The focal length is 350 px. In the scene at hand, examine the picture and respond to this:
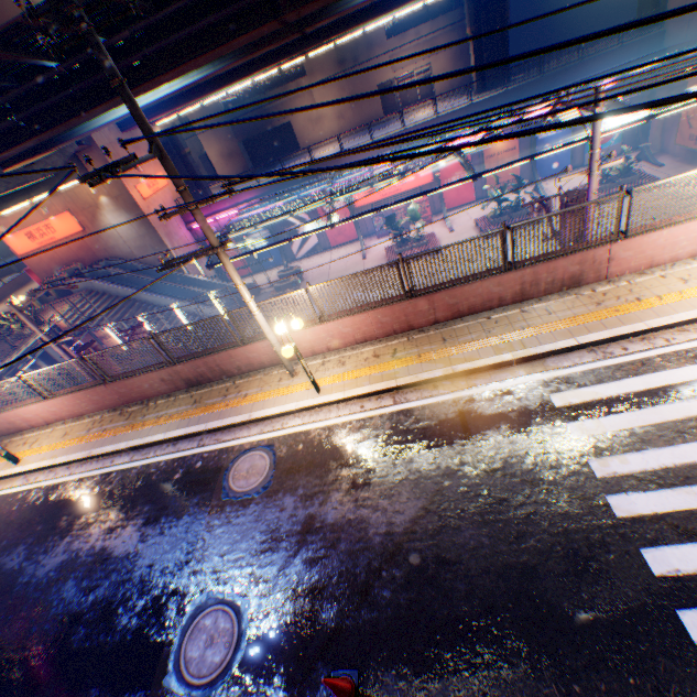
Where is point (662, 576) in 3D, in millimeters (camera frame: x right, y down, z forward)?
(4214, 3063, 4735)

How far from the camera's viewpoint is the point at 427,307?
957cm

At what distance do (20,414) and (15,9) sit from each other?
38.7 feet

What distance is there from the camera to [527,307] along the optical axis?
924cm

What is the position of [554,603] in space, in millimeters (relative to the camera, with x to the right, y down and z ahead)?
(2850, 3540, 4885)

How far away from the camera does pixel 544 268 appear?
8.80 meters

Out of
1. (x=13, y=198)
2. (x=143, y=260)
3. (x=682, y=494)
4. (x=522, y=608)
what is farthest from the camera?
(x=143, y=260)

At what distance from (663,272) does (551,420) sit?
205 inches

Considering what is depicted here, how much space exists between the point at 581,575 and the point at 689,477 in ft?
7.77

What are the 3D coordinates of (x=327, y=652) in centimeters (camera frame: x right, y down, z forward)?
(-32, 458, 532)

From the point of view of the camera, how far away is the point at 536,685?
438cm

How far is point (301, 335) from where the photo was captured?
402 inches

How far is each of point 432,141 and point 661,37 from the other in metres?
16.5

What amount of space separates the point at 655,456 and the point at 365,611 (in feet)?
17.7

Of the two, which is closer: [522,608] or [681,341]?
[522,608]

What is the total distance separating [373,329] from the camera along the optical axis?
10061 millimetres

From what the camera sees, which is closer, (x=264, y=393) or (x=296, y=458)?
(x=296, y=458)

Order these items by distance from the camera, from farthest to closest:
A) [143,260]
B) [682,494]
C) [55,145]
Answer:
[143,260], [55,145], [682,494]

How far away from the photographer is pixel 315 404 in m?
9.17

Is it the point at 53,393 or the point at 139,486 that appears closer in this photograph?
the point at 139,486

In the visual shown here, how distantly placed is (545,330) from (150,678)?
10256 mm

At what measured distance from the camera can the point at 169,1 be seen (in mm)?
10029

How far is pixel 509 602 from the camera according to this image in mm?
5054
